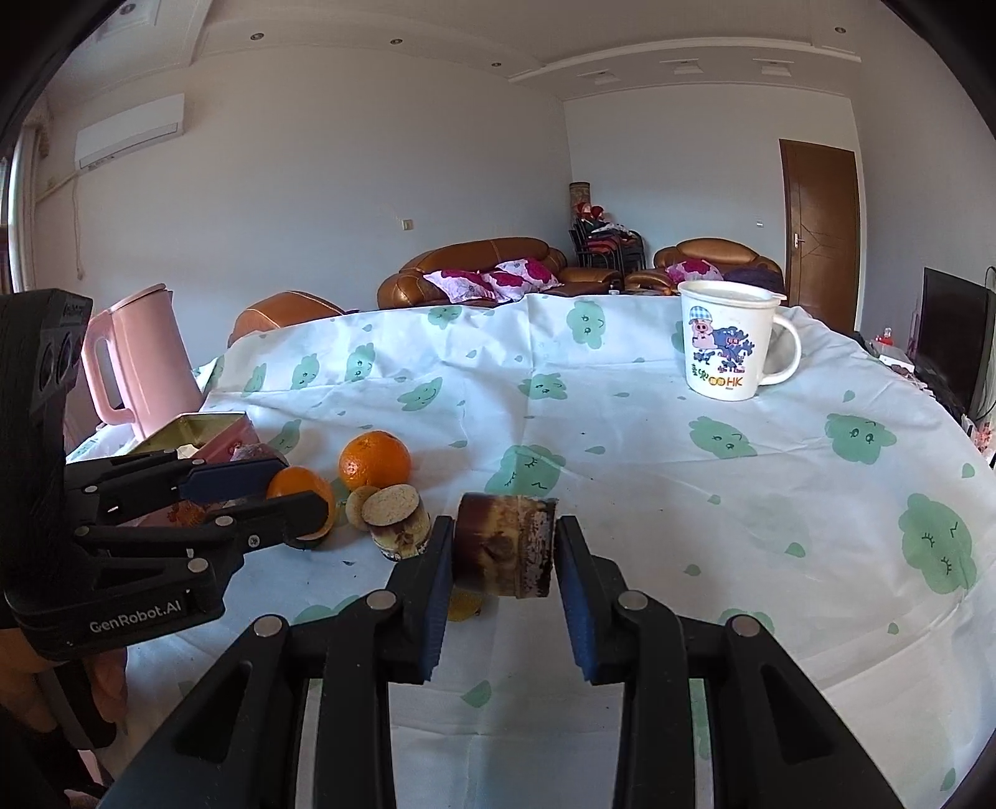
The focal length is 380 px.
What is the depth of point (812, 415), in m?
0.229
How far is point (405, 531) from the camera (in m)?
0.177
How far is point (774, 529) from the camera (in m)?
0.165
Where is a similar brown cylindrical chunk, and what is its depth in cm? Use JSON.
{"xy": [505, 545], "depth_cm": 10.6}
